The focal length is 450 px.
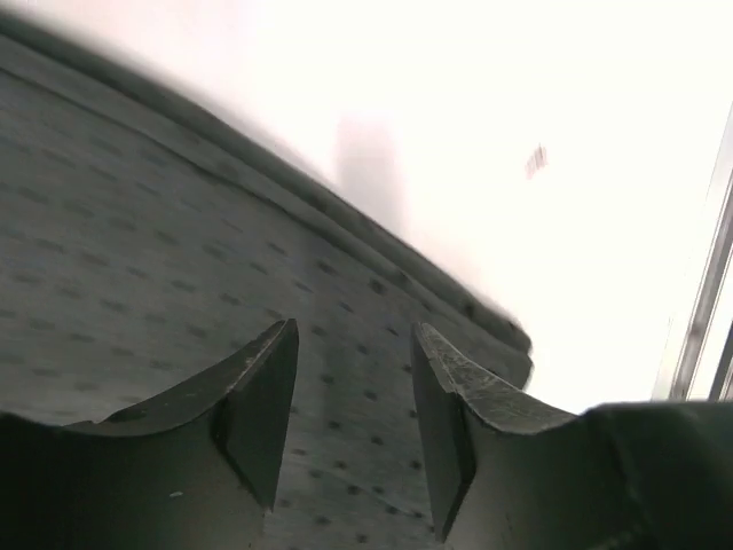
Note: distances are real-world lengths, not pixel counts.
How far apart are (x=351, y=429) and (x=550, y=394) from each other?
3.81 inches

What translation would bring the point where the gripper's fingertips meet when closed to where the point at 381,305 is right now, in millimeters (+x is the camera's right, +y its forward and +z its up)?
(11, 49, 6)

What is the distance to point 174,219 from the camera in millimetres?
185

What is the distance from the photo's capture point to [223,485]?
8.0 centimetres

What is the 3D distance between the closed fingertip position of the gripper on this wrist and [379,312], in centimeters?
5.0

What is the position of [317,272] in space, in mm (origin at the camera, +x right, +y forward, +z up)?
(-23, 195, 4)

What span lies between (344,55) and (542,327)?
14.6 centimetres

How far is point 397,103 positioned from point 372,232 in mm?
54

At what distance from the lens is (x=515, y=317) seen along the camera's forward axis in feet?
0.673

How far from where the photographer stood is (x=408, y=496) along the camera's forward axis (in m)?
0.218

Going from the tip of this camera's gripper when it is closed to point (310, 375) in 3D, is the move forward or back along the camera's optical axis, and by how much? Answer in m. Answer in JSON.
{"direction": "forward", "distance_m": 0.048}

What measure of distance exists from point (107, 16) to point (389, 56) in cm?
12.0

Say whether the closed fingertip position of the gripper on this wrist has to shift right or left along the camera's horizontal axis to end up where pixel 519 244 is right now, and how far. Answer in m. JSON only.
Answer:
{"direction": "right", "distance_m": 0.071}

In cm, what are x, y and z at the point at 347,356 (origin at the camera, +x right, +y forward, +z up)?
(-1.0, 20.0, -3.4)

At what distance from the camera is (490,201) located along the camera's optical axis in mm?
192

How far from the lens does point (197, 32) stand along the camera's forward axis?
18.5 centimetres

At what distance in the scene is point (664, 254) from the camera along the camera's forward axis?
190 millimetres

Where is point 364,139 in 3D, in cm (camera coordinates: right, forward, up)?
(-0.2, 19.0, 6.0)

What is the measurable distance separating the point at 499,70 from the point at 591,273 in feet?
0.309

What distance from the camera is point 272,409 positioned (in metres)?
0.117

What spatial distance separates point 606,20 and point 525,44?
0.031 metres

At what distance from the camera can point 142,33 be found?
0.612ft
